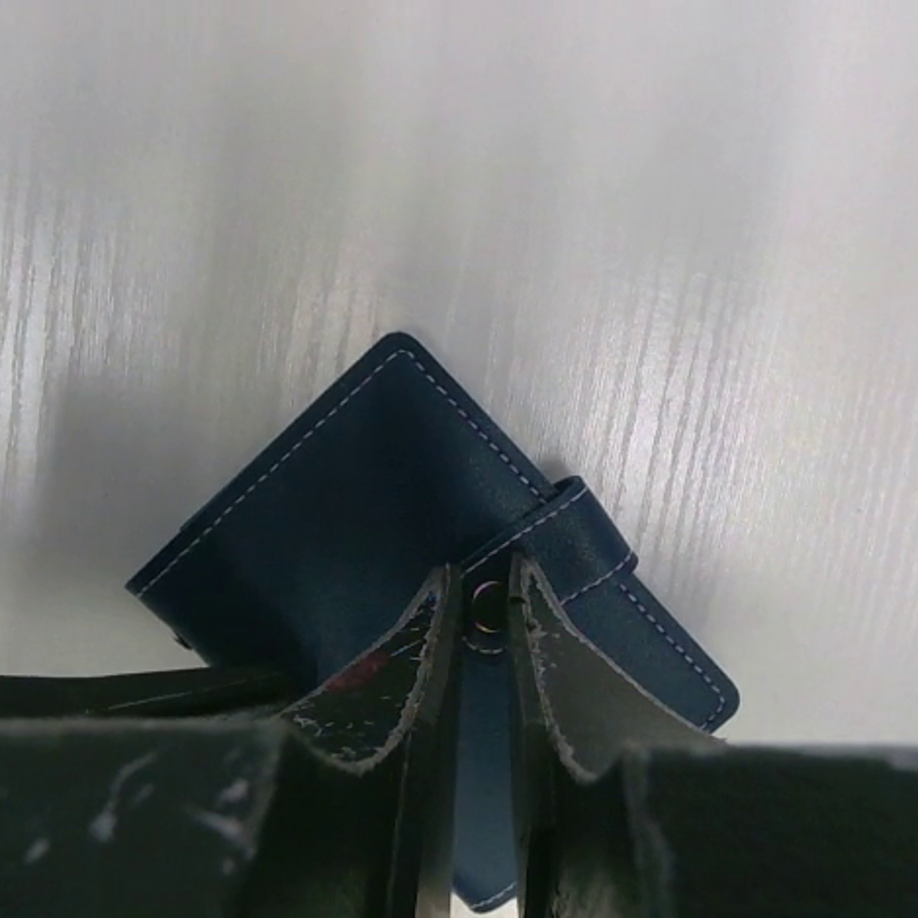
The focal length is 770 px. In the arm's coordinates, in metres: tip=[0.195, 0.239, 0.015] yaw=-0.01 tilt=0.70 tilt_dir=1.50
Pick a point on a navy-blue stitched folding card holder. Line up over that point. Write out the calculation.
Navy-blue stitched folding card holder: at (394, 480)
Where the gripper would land: (483, 566)
Gap right in the image ≈ -0.018 m
Gap up in the image ≈ 0.020 m
Image right, in the arm's axes = (cos(yaw), sin(yaw)) = (cos(-0.01), sin(-0.01)) = (1.000, -0.010)
Image up, in the arm's axes = (-sin(yaw), cos(yaw)) = (0.010, 1.000)
Move = gap right × image right + gap up × image up = -0.018 × (1.000, -0.010) + 0.020 × (0.010, 1.000) = (-0.018, 0.020) m
New position = tip + move = (0.195, 0.239) + (-0.018, 0.020) = (0.177, 0.259) m
Length of the move = √((-0.018)² + 0.020²) = 0.027 m
Lined up to begin with (within 0.02 m)? 0.027 ≥ 0.02, so no
